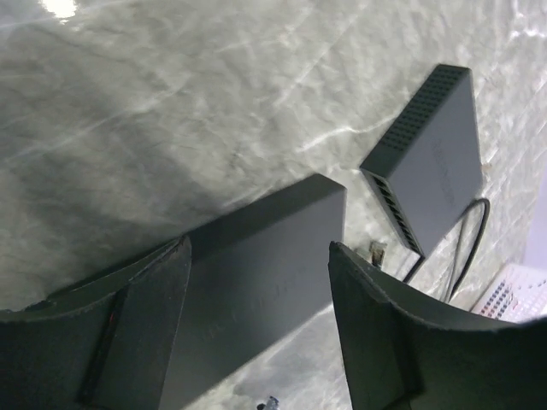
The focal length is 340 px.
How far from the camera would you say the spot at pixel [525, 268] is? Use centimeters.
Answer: It's roughly 70.0 centimeters from the lens.
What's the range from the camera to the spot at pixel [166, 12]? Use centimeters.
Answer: 12.4 centimeters.
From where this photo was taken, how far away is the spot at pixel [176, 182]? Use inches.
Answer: It's roughly 6.2 inches from the lens.
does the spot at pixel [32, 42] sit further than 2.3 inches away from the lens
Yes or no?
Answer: Yes.
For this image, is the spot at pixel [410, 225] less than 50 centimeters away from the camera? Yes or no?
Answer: Yes.
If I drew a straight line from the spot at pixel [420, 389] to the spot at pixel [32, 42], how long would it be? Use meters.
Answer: Approximately 0.142 meters.
